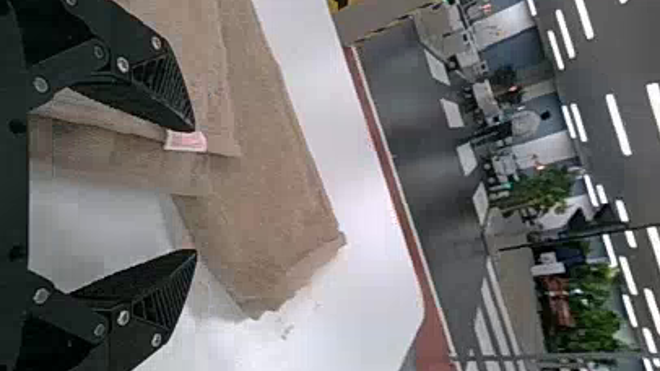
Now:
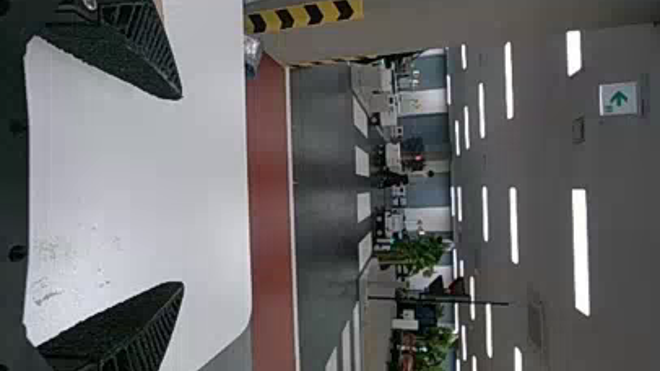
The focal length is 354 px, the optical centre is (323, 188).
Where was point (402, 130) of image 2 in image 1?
[486, 65]
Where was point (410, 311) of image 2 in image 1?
[549, 254]
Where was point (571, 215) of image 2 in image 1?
out of view
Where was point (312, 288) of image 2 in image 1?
[439, 254]
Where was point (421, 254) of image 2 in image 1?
[547, 190]
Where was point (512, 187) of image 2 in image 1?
[651, 84]
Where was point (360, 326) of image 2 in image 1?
[497, 280]
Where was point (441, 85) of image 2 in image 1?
out of view
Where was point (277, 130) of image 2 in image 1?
hidden
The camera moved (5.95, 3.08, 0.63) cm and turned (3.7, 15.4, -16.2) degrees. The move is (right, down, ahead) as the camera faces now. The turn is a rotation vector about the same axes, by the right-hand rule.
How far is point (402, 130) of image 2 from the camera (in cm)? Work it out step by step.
Match in image 1: (486, 65)
Lens distortion: small
Corrected for the turn = (486, 65) rotated by (-3.7, -15.4, 16.2) degrees = (402, 132)
Disparity in y = 132 - 130 = 2 px, too small to triangulate
Depth by eye ≈ 1367.4 cm
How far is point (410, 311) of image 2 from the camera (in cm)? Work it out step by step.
Match in image 1: (549, 254)
Lens distortion: small
Corrected for the turn = (549, 254) rotated by (-3.7, -15.4, 16.2) degrees = (409, 311)
Disparity in x = 409 - 410 = -1 px, too small to triangulate
Depth by eye ≈ 1352.6 cm
